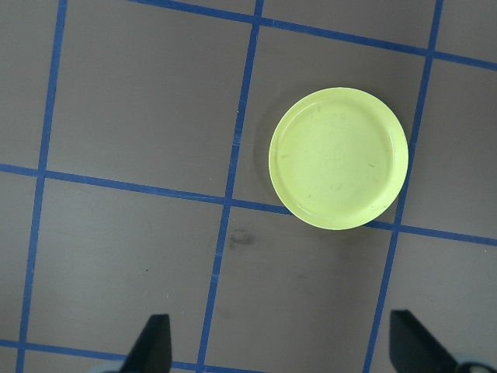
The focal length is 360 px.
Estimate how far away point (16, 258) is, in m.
0.474
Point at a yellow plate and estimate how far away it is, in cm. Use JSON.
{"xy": [339, 157], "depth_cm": 48.0}
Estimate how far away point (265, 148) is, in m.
0.477
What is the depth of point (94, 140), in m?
0.463
